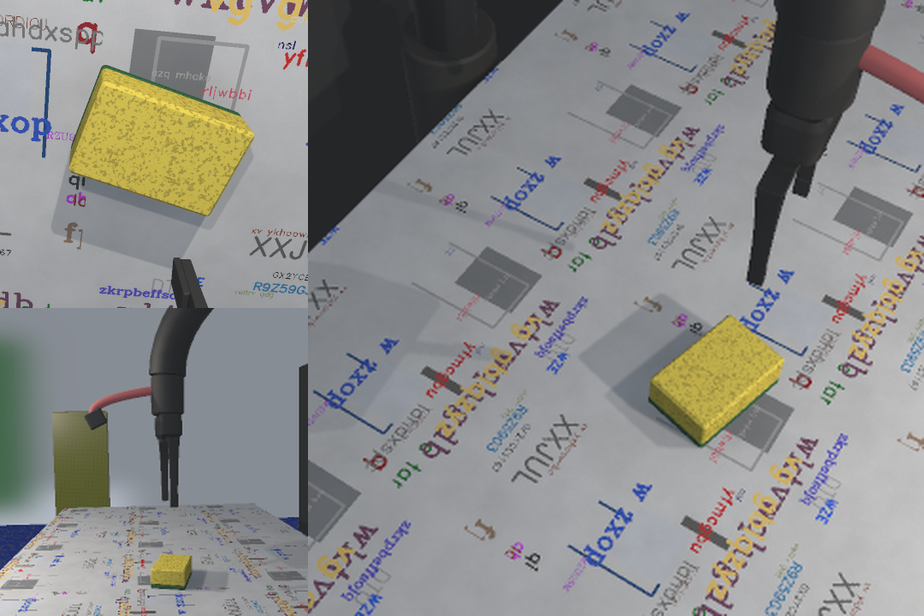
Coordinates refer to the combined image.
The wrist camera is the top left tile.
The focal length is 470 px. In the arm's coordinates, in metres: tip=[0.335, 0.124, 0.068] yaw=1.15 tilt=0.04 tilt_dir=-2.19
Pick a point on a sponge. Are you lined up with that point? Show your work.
Sponge: at (158, 142)
Going straight down, the gripper lands at: (72, 114)
Error right in the picture ≈ 0.046 m
Error up in the picture ≈ -0.003 m
Picture right, in the arm's axes = (cos(yaw), sin(yaw)) = (cos(1.15), sin(1.15)) = (0.408, 0.913)
Picture up, in the arm's axes = (-sin(yaw), cos(yaw)) = (-0.913, 0.408)
Move = error right * picture right + error up * picture up = 0.046 * (0.408, 0.913) + (-0.003) * (-0.913, 0.408) = (0.022, 0.041) m
New position = tip + move = (0.335, 0.124) + (0.022, 0.041) = (0.357, 0.165) m
Length of the move = sqrt(0.022^2 + 0.041^2) = 0.047 m
Lined up (within 0.02 m)? 0.047 >= 0.02, so no
